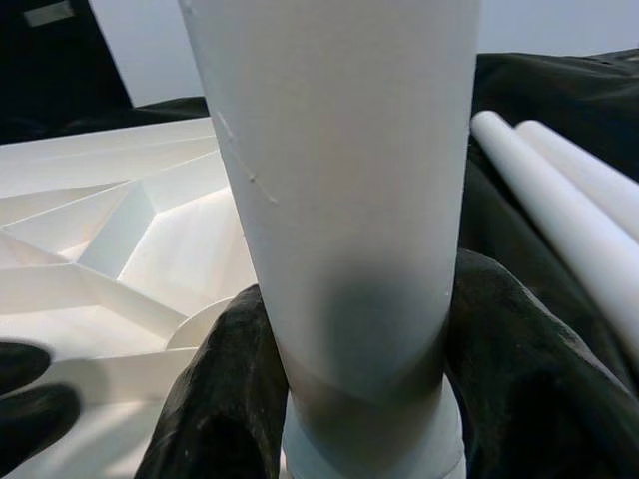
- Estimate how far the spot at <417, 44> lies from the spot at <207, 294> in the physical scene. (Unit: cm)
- I'd say 23.1 centimetres.
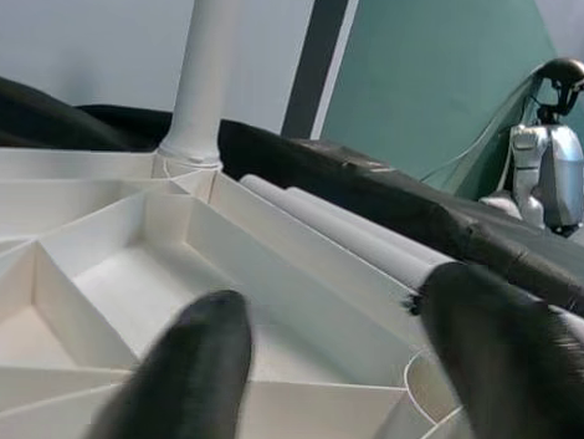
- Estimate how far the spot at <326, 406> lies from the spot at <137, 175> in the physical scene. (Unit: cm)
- I'd say 21.8 centimetres.
